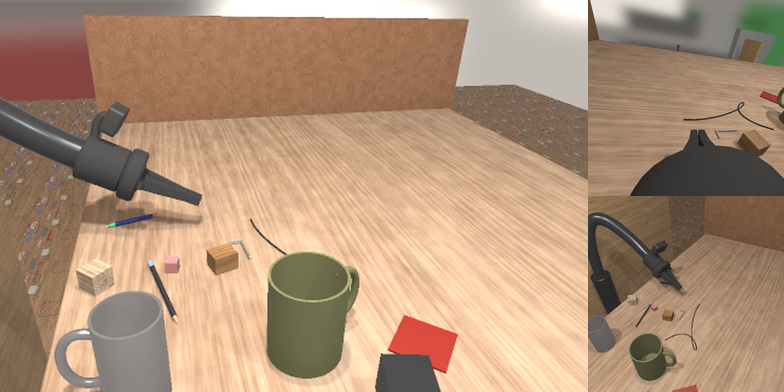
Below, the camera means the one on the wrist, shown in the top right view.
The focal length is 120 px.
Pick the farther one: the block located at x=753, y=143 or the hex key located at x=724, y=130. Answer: The hex key.
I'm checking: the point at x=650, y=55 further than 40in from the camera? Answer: No.
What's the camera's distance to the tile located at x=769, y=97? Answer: ~41.7cm.
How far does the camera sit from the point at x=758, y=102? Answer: ~37.6cm.
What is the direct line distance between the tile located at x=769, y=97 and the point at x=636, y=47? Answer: ~83.2cm.
